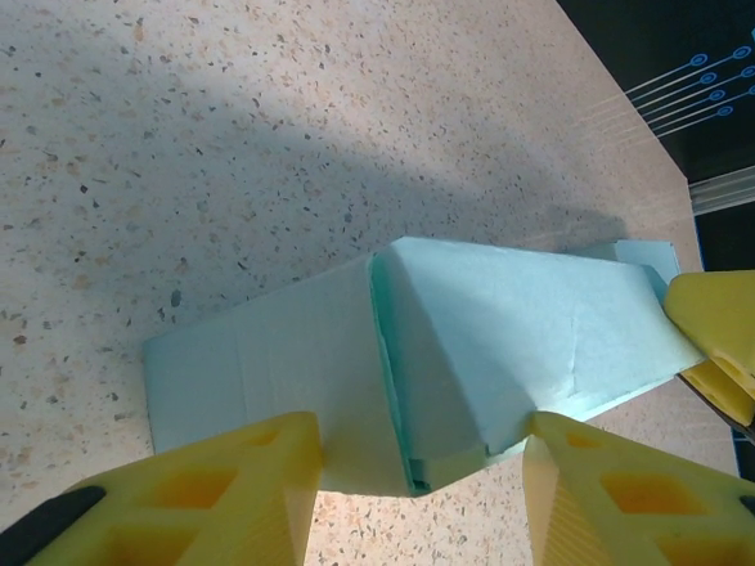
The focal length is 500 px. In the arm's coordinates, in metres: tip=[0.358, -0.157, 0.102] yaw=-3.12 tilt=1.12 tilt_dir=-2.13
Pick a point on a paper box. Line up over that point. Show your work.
Paper box: at (490, 335)
Spot straight below the gripper: (418, 440)
Offset right in the image ≈ 0.006 m
Offset up in the image ≈ 0.019 m
Image right, in the arm's axes = (cos(yaw), sin(yaw)) = (cos(-3.12), sin(-3.12)) = (-1.000, -0.022)
Image up, in the arm's axes = (-sin(yaw), cos(yaw)) = (0.022, -1.000)
Move = offset right × image right + offset up × image up = 0.006 × (-1.000, -0.022) + 0.019 × (0.022, -1.000) = (-0.006, -0.019) m
Goal = tip + move = (0.358, -0.157) + (-0.006, -0.019) = (0.352, -0.176) m
Length of the move = √((-0.006)² + (-0.019)²) = 0.01992 m
Lined up before moving (within 0.02 m)? 0.01992 < 0.02, so yes
